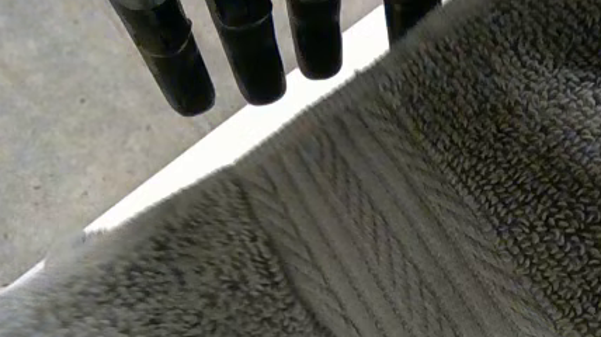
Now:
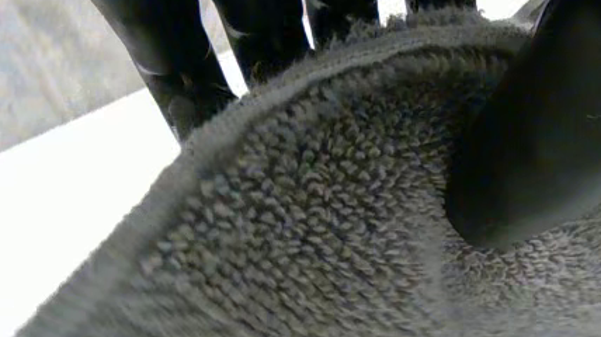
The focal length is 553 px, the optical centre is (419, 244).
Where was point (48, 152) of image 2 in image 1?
[194, 167]
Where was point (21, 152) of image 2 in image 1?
[167, 173]
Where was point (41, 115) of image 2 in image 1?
[178, 132]
